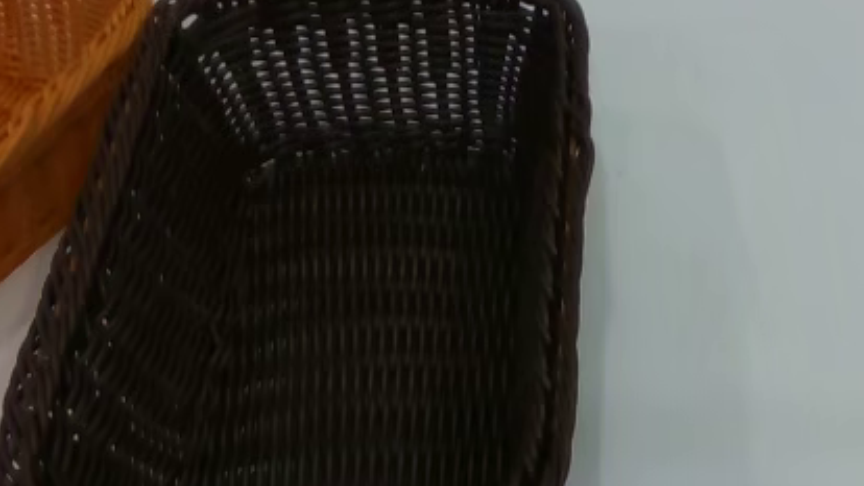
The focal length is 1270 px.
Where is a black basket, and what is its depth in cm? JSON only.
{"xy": [320, 299], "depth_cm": 59.1}
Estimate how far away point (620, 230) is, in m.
0.613
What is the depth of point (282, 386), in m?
0.563
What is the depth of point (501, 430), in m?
0.548
